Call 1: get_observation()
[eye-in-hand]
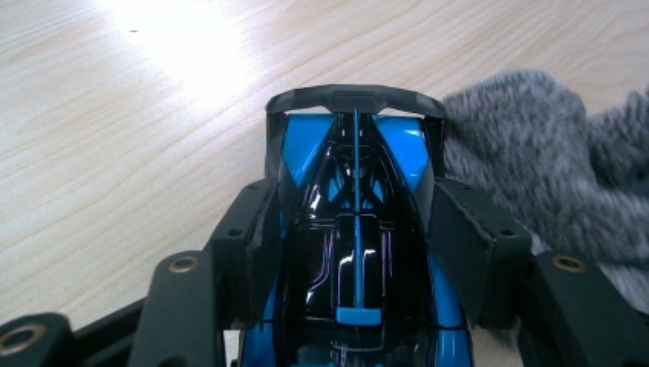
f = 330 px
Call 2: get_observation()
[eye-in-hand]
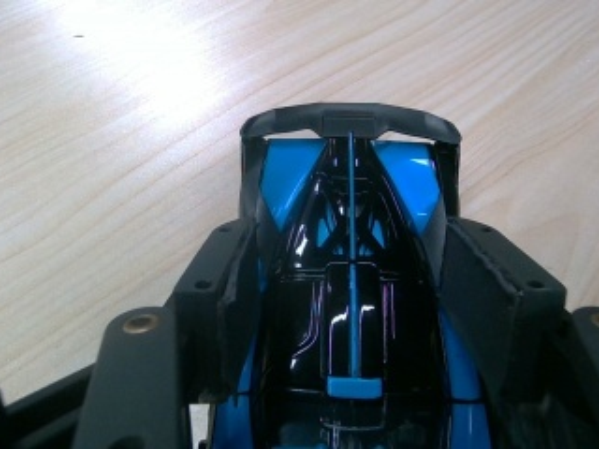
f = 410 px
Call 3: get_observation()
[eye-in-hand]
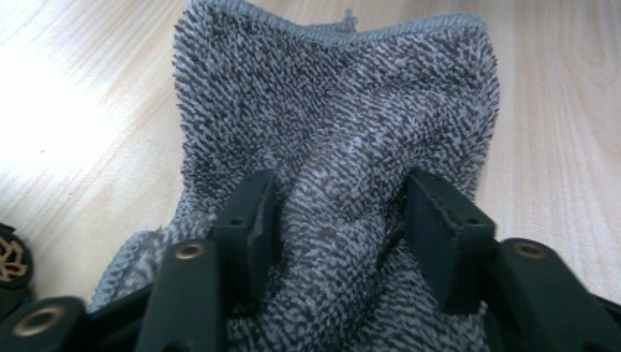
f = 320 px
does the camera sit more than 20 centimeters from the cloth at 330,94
No.
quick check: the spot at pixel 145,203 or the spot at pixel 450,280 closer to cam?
The spot at pixel 450,280.
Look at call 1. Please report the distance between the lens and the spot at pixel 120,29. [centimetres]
Approx. 20.8 centimeters.
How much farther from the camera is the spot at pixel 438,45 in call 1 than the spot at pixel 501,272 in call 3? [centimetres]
14.6 centimeters.
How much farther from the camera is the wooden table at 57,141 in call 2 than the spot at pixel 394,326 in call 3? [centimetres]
10.0 centimeters.
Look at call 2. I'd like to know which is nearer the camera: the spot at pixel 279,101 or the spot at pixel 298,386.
The spot at pixel 298,386.
